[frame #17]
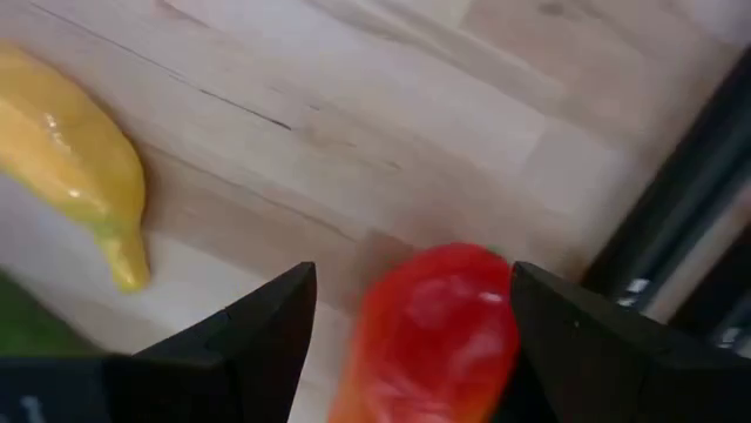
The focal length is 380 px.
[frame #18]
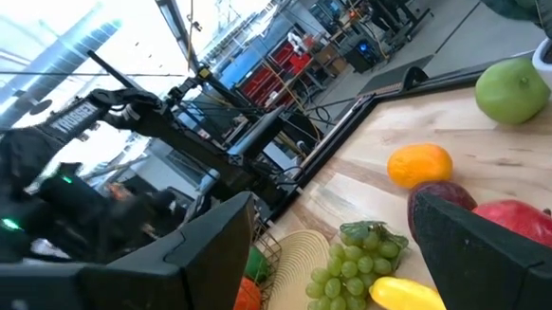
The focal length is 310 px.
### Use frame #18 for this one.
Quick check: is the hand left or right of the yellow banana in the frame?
left

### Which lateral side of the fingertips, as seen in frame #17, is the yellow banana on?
left

